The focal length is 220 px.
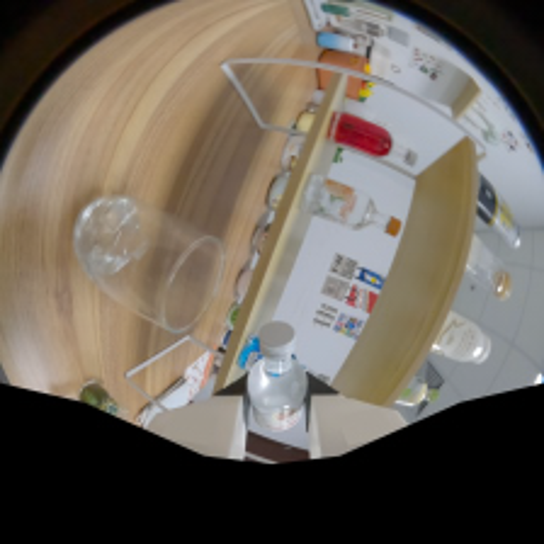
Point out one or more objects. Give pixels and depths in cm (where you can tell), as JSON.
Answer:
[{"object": "shelf", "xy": [304, 219]}, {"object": "empty clear glass", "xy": [149, 265]}, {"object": "small clear bottle", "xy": [278, 387]}, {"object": "wooden tabletop", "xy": [146, 146], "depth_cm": 15.8}]

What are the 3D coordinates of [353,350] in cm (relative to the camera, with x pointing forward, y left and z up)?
(33.8, -14.3, -13.7)

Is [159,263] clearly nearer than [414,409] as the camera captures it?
Yes

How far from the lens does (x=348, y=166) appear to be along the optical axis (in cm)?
179.9

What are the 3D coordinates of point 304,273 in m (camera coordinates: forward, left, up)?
(2.000, -0.309, 0.003)

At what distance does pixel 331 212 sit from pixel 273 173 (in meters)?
0.428

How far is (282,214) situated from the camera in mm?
163

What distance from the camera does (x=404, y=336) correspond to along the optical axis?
0.634 ft

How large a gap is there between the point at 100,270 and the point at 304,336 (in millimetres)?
2111

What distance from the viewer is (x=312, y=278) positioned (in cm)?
198.9

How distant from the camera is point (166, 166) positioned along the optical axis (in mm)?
200

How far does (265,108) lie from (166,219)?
0.377m

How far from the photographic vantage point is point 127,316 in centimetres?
23.0

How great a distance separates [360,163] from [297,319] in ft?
5.508

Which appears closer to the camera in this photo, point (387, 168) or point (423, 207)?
point (423, 207)

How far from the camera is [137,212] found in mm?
103

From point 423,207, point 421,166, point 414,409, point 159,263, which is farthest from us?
point 414,409

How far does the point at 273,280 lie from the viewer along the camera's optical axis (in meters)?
0.217
